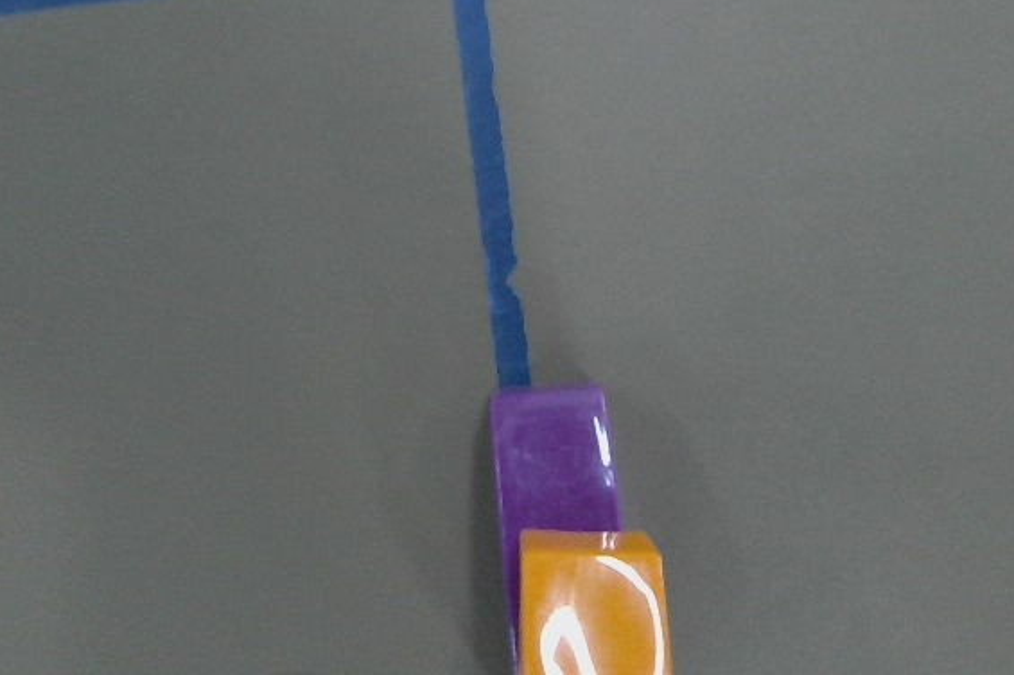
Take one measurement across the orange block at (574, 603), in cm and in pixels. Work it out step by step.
Actual size ≈ 3.1 cm
Edges: (521, 603), (666, 603)
Size in the image = 666 - 521 = 145 px
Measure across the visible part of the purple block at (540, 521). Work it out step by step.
Actual size ≈ 3.2 cm
Edges: (497, 526), (621, 514)
Size in the image = √((621 - 497)² + (526 - 514)²) = 125 px
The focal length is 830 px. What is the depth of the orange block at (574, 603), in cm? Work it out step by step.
Depth = focal length · actual size / size in the image = 830 · 3.1 / 145 = 17.7 cm
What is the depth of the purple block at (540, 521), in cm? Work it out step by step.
Depth = focal length · actual size / size in the image = 830 · 3.2 / 125 = 21.2 cm
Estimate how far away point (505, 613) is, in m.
0.24
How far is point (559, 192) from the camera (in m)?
0.25
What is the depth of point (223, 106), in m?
0.25
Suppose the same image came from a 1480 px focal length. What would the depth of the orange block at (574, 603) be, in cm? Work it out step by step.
Depth = focal length · actual size / size in the image = 1480 · 3.1 / 145 = 31.6 cm
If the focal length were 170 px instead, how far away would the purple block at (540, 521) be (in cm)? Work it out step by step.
Depth = focal length · actual size / size in the image = 170 · 3.2 / 125 = 4.4 cm
